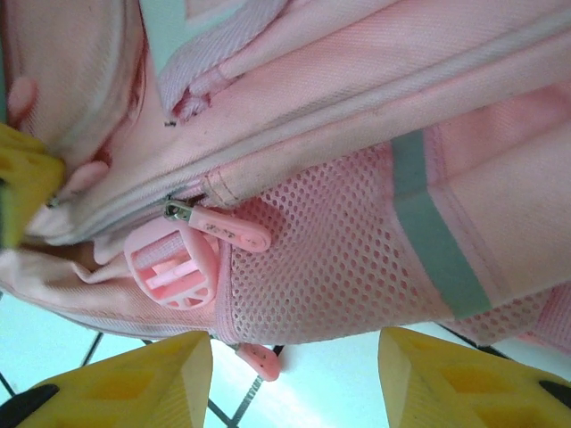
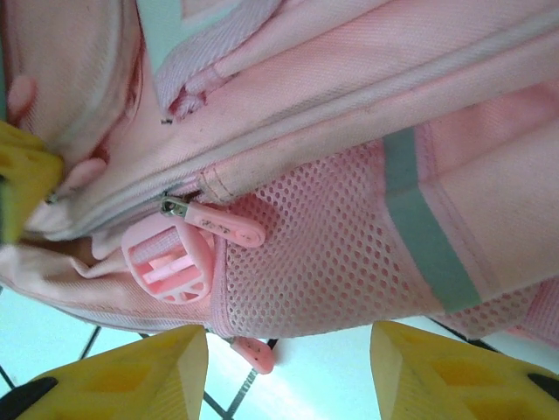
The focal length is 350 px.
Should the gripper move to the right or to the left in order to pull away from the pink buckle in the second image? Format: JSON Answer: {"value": "right"}
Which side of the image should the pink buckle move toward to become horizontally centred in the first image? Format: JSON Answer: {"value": "right"}
